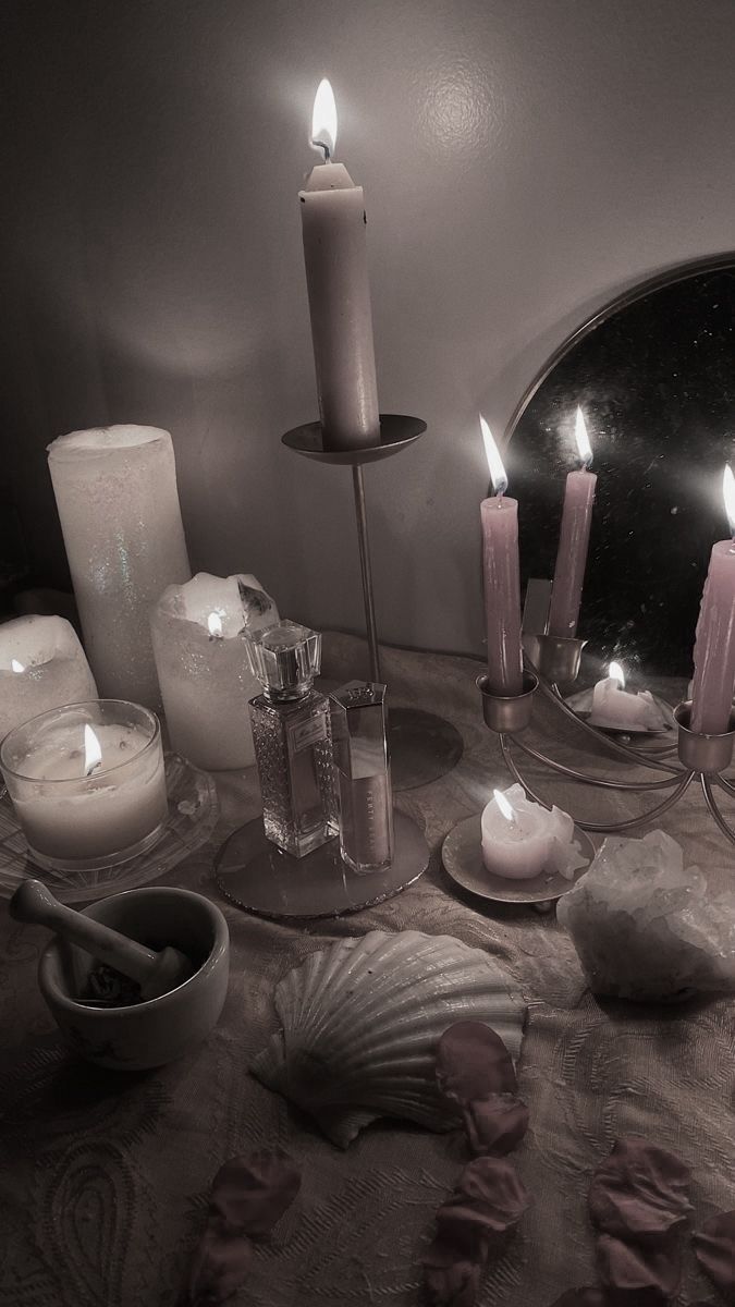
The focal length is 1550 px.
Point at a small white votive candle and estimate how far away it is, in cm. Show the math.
Position in the image: (208, 667)
Opposite edges: (208, 575), (208, 769)
Apparent size = 769 − 575 = 194 px
Actual size ≈ 10.3 cm
Distance from the camera = focal length × actual size ÷ apparent size = 1550 × 10.3 ÷ 194 = 82.3 cm
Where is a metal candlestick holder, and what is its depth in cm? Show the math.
Position in the image: (404, 724)
Opposite edges: (318, 424), (425, 784)
Apparent size = √((425 − 318)² + (784 − 424)²) = 376 px
Actual size ≈ 20.2 cm
Distance from the camera = focal length × actual size ÷ apparent size = 1550 × 20.2 ÷ 376 = 83.3 cm
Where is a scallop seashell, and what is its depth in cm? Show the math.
Position in the image: (381, 1027)
Opposite edges: (264, 1083), (501, 969)
Apparent size = √((501 − 264)² + (1083 − 969)²) = 263 px
Actual size ≈ 10.9 cm
Distance from the camera = focal length × actual size ÷ apparent size = 1550 × 10.9 ÷ 263 = 64.2 cm
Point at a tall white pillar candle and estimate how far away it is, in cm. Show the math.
Position in the image: (338, 290)
Opposite edges: (322, 84), (351, 447)
Apparent size = √((351 − 322)² + (447 − 84)²) = 364 px
Actual size ≈ 17.1 cm
Distance from the camera = focal length × actual size ÷ apparent size = 1550 × 17.1 ÷ 364 = 72.8 cm
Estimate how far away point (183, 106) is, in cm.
84.7
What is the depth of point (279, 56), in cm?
80.4
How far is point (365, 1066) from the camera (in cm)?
62.5
